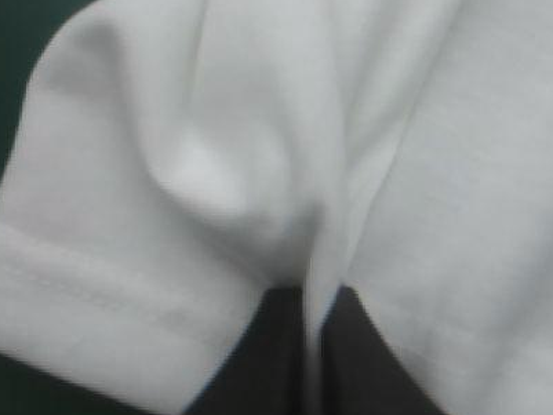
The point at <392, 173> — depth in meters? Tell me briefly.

Close to 0.125 metres.

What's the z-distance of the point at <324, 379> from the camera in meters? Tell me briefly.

Around 0.101 metres.

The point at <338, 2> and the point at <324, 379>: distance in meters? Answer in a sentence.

The distance is about 0.065 metres.

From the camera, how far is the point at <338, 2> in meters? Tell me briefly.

About 0.120 metres.

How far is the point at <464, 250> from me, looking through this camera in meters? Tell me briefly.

Roughly 0.122 metres from the viewpoint.

